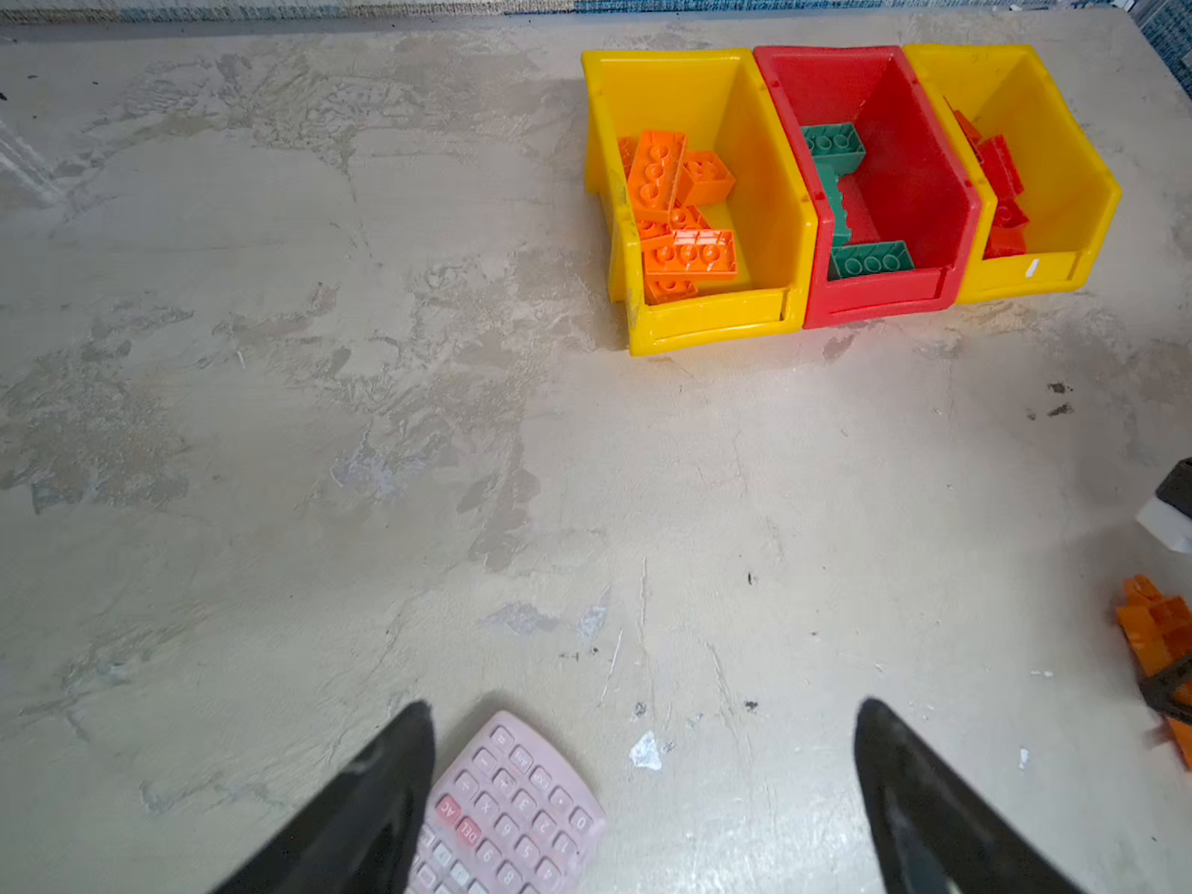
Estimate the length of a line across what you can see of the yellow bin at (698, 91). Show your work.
Real size ≈ 18.0 cm
Edge pixels: (678, 52), (722, 339)
Size in pixels = √((722 − 678)² + (339 − 52)²) = 290 px
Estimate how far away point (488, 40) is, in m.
0.422
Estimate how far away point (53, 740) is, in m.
0.236
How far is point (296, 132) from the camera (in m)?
0.366
